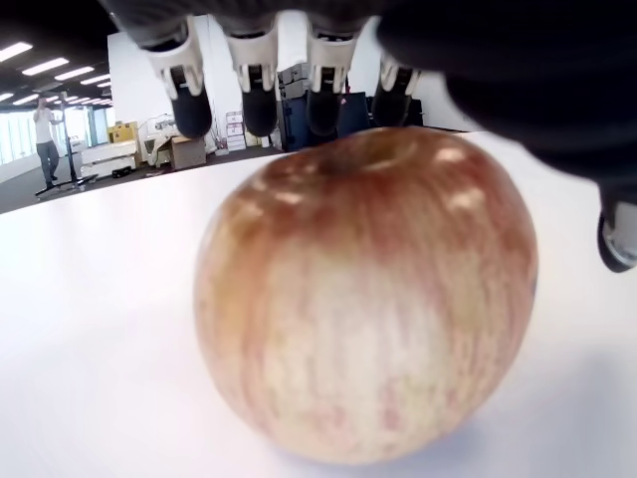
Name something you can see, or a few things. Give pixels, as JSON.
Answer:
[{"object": "apple", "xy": [368, 303]}]

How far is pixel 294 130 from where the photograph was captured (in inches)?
182.46

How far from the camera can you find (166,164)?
16.090ft
